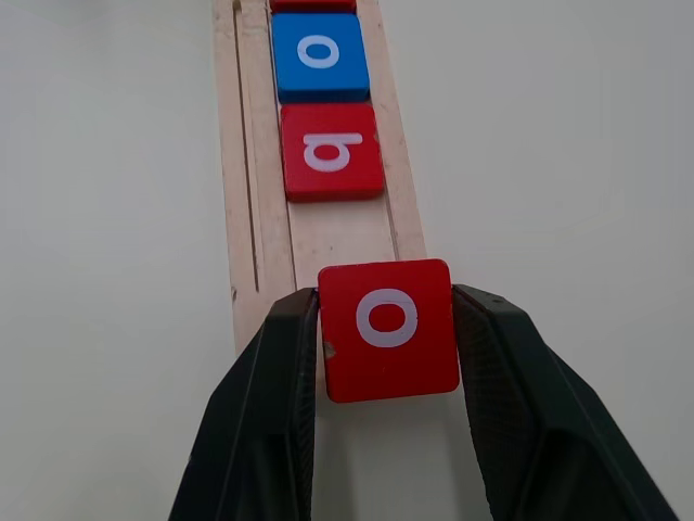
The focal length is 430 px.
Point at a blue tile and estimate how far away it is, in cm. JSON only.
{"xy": [319, 48], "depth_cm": 13.7}
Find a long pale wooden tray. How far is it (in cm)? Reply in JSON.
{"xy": [283, 241], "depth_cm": 12.8}
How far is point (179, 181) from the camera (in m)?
0.14
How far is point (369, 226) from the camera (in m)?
0.14
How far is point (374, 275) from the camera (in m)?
0.10
